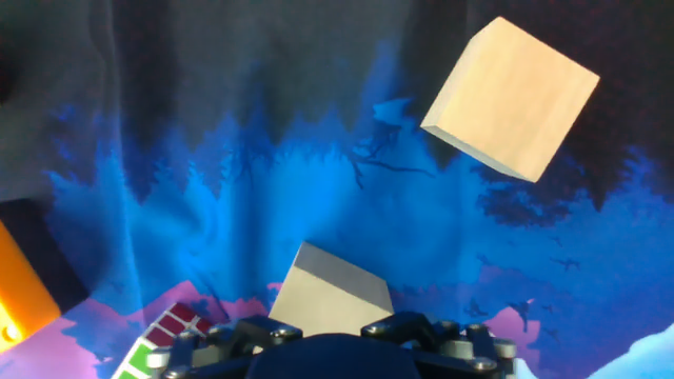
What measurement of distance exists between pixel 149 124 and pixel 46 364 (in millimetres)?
177

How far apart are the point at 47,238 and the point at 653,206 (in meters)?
0.387

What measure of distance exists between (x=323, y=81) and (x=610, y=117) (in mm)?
178

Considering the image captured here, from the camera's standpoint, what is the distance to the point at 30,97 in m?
0.298

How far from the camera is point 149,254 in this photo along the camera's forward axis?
0.307 m

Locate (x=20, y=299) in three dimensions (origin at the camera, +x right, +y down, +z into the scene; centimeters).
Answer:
(-17.4, 6.2, 25.9)

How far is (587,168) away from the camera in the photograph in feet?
0.981

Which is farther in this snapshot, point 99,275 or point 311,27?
point 99,275

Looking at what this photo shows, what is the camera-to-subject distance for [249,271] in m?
0.308

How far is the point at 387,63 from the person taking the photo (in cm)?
29.1

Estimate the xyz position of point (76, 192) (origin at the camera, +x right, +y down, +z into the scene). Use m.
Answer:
(-0.168, 0.005, 0.304)

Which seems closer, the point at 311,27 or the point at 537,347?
the point at 311,27

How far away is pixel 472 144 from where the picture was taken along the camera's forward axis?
0.792ft

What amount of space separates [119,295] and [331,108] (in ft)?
0.599

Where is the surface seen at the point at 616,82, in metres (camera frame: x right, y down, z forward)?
(0.169, -0.063, 0.292)

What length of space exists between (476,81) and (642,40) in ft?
0.432

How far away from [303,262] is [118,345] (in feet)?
0.497

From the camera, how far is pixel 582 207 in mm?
302

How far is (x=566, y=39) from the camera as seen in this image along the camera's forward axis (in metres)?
0.289

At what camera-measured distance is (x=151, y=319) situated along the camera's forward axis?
12.25 inches
